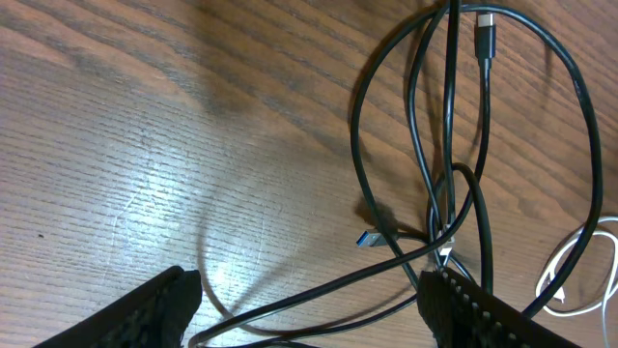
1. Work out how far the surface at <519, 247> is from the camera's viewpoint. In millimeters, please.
264 millimeters
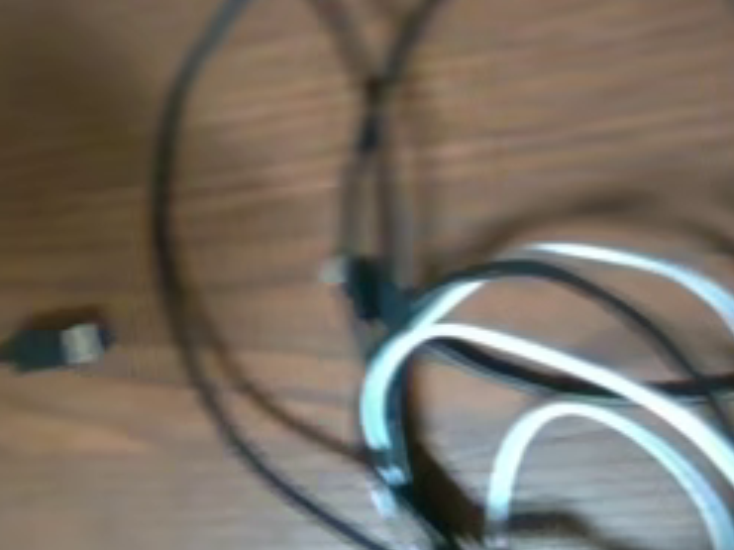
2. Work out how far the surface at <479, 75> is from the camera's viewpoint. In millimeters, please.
286 millimeters
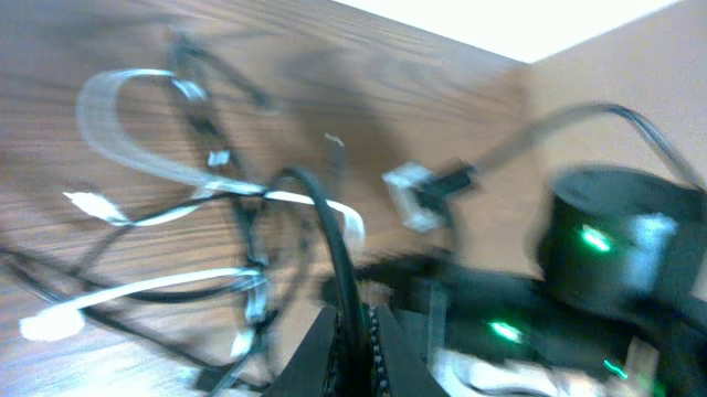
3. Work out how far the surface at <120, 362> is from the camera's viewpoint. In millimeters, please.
261 millimeters
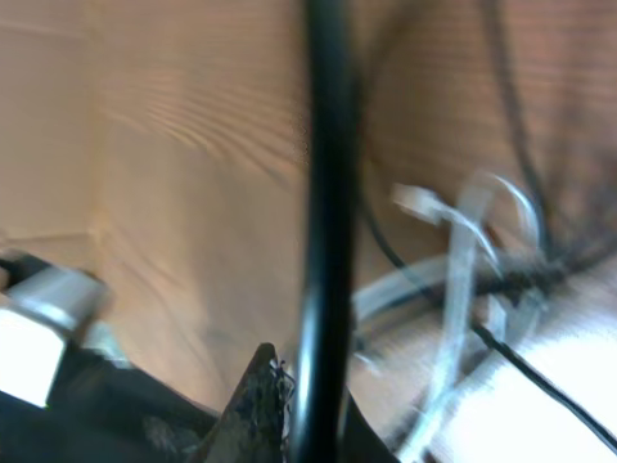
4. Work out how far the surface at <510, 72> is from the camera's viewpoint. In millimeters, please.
201 millimeters
